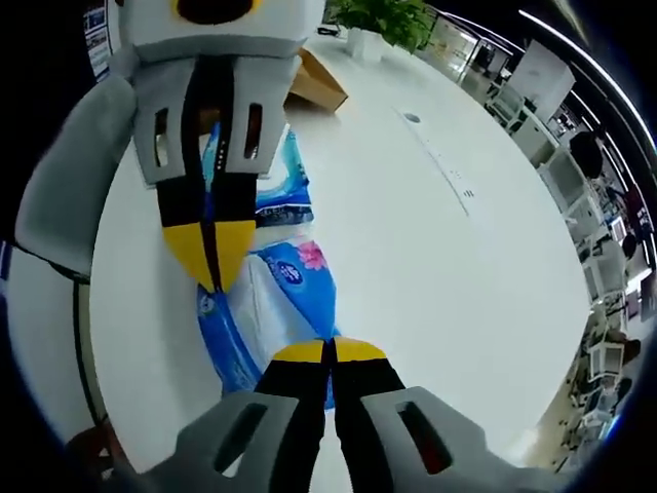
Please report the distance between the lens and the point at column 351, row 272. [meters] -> Depth: 0.220 meters.
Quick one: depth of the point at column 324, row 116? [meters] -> It's about 0.335 meters away.
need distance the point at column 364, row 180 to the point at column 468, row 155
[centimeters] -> 29.2 centimeters or so.
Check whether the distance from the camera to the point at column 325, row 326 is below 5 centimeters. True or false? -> False
